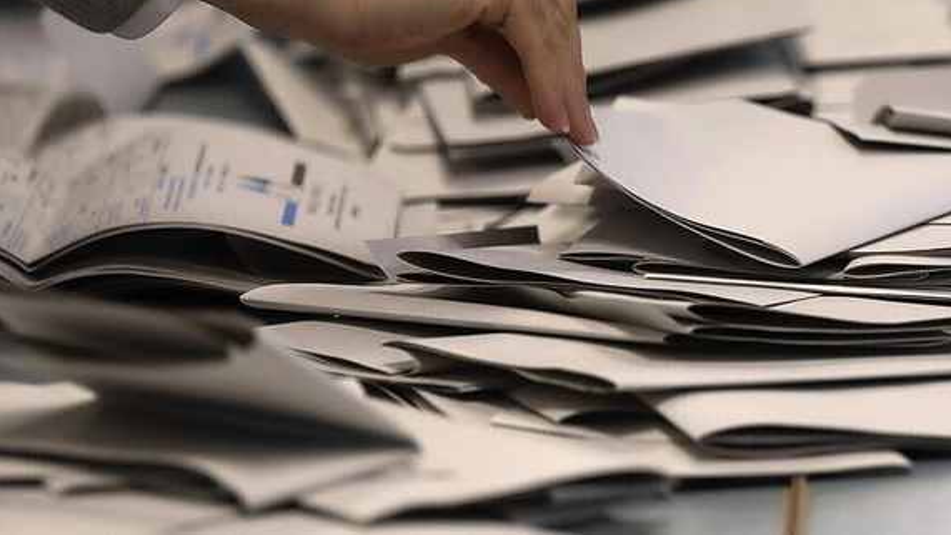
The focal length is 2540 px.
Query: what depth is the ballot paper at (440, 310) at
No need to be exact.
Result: about 119 centimetres
